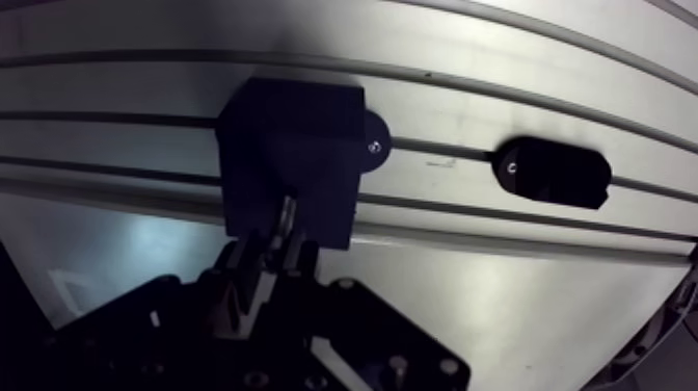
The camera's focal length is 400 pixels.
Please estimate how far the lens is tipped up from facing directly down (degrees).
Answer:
34 degrees
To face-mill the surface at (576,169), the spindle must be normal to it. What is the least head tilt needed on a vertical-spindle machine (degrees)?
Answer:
53 degrees
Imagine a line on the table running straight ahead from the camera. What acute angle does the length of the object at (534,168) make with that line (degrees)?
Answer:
85 degrees
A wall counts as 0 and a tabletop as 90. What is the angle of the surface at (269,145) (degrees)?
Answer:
88 degrees
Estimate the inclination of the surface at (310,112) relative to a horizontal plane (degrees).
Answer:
86 degrees
